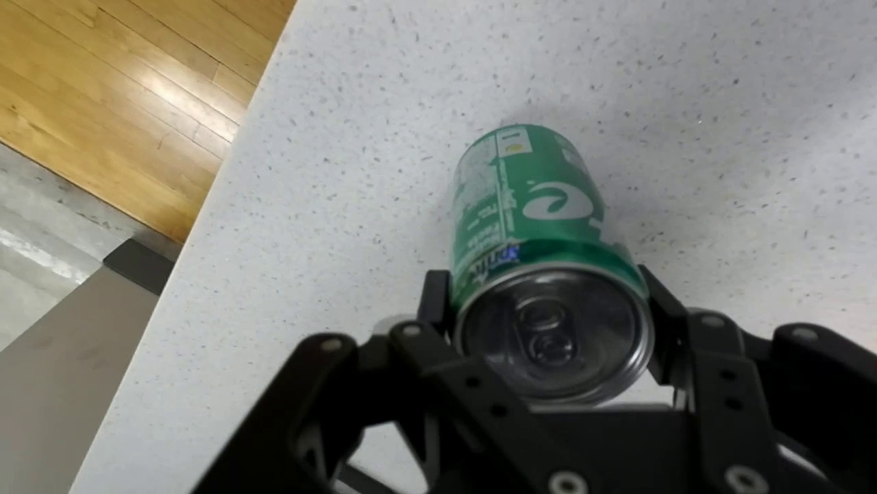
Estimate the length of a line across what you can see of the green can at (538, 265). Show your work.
True span ≈ 5.2 cm
Endpoints: (451, 270), (632, 261)
Span in the image = √((632 - 451)² + (270 - 261)²) = 181 px
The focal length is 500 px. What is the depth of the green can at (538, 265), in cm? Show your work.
Depth = focal length × true span / span in the image = 500 × 5.2 / 181 = 14.4 cm
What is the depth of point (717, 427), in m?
0.08
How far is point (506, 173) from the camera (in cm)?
17.0
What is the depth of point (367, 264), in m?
0.31
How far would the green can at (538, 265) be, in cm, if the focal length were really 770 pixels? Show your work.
Depth = focal length × true span / span in the image = 770 × 5.2 / 181 = 22.1 cm
